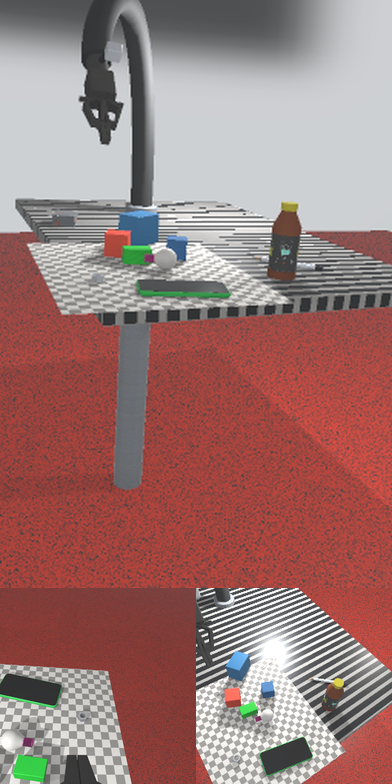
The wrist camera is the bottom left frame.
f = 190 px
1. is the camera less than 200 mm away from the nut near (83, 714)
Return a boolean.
false
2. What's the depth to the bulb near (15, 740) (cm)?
32.0 cm
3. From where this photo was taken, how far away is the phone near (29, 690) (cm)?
42.9 cm
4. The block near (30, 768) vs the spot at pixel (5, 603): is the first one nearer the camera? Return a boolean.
true
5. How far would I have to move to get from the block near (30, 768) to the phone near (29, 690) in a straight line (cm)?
18.7 cm
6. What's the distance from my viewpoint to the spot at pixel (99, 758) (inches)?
14.6 in
